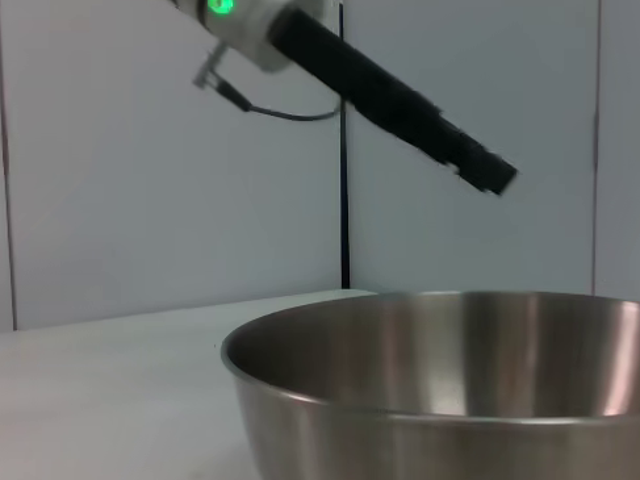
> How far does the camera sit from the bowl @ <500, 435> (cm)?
Somewhere near 21.7 centimetres.
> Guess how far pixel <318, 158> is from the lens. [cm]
About 101.2 centimetres.
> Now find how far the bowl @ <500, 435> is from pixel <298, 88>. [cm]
80.8 centimetres
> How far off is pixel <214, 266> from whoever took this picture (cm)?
I'd estimate 94.2 centimetres.
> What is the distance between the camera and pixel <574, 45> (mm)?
About 702 millimetres.
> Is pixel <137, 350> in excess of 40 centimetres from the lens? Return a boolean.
true
